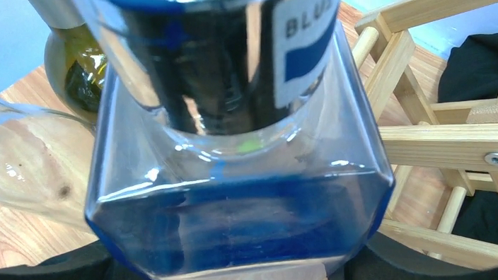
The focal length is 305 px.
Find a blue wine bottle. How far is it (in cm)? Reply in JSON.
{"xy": [237, 176], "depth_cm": 6.1}
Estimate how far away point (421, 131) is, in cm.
12.2
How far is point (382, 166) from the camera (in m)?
0.063
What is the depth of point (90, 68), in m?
0.161
